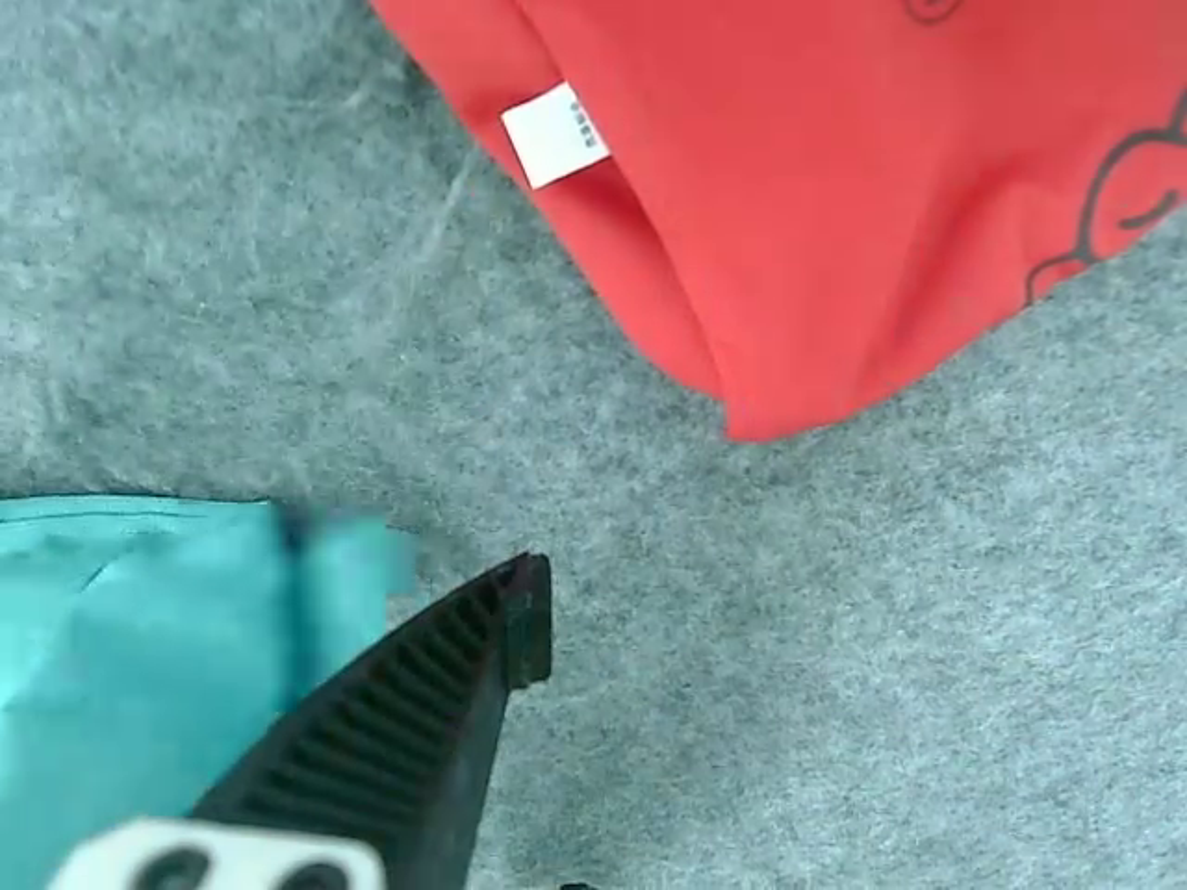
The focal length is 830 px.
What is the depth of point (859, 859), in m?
0.267
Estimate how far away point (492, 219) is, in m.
0.181
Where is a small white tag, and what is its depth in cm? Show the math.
Location: (553, 134)
Endpoints: (536, 98), (571, 171)
Size in pixels = √((571 - 536)² + (171 - 98)²) = 81 px
Actual size ≈ 1.4 cm
Distance = focal length × actual size / size in pixels = 830 × 1.4 / 81 = 14.3 cm
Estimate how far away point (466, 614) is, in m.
0.117
